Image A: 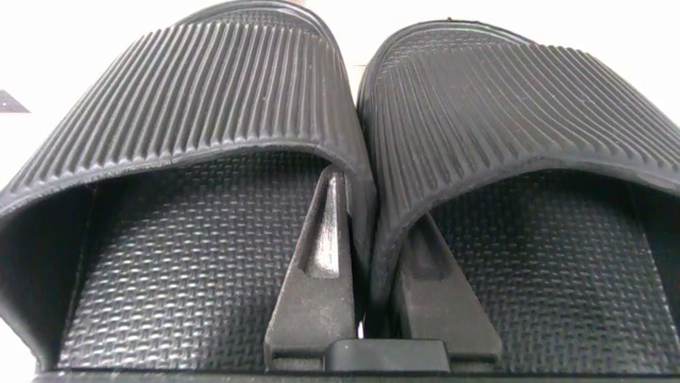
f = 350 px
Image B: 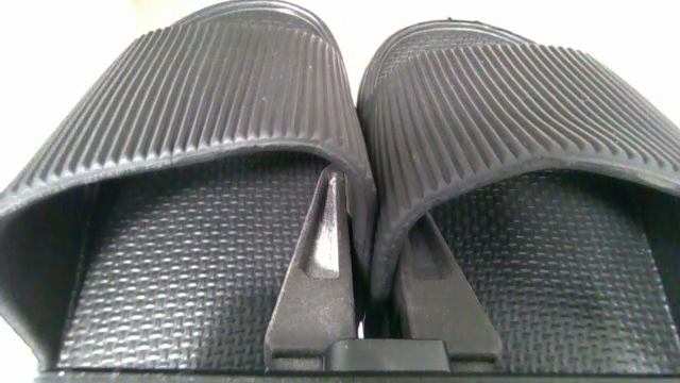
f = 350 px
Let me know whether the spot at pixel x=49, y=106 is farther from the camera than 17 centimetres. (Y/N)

Y

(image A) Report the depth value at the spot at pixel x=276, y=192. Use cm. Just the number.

13.3

